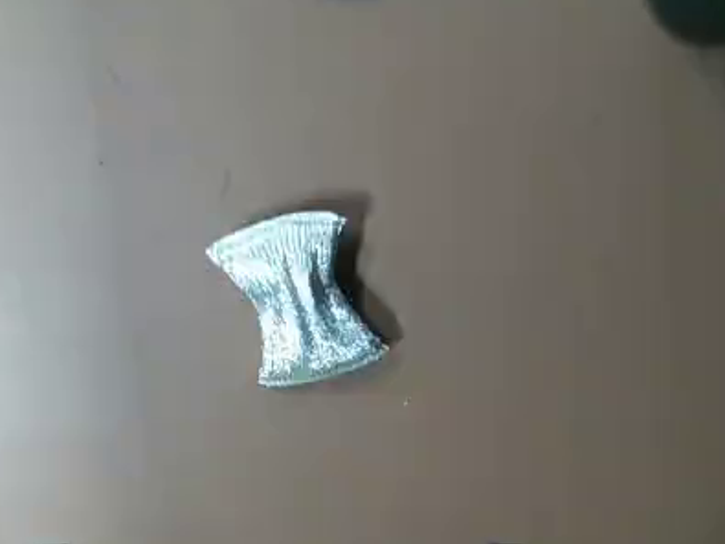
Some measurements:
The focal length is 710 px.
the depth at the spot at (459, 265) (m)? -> 0.493 m.
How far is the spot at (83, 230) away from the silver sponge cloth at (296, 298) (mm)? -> 156 mm.
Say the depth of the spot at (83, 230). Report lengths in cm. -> 48.4 cm.
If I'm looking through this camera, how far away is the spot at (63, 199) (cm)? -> 47.9 cm.
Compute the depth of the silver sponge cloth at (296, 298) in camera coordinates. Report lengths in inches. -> 18.7 in.
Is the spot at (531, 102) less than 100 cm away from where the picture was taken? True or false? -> True.
